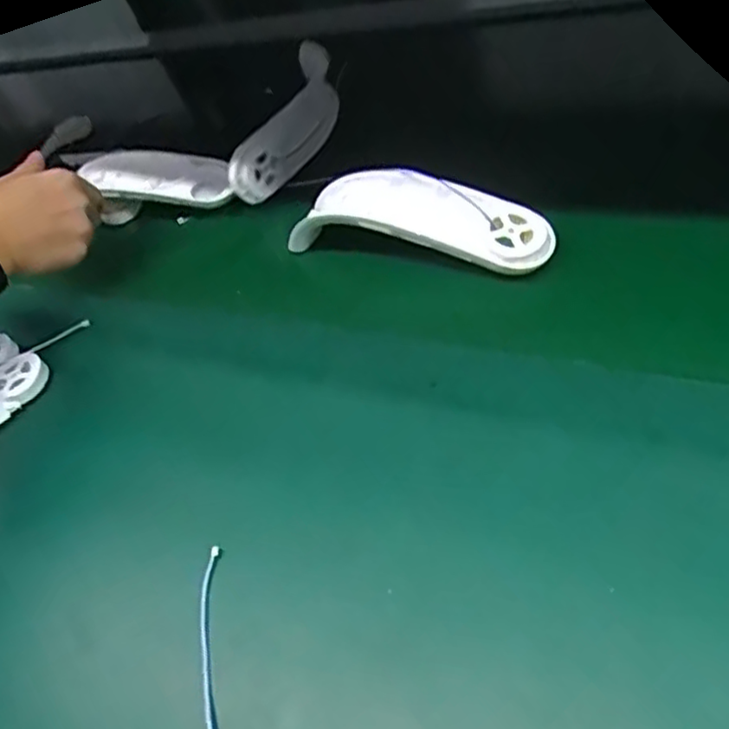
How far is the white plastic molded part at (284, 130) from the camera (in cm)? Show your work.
Edge pixels: (329, 55), (239, 198)
Real size ≈ 15.0 cm
Size in pixels = √((329 − 239)² + (198 − 55)²) = 169 px
Focal length ≈ 690 px
Distance = focal length × real size / size in pixels = 690 × 15.0 / 169 = 61.2 cm
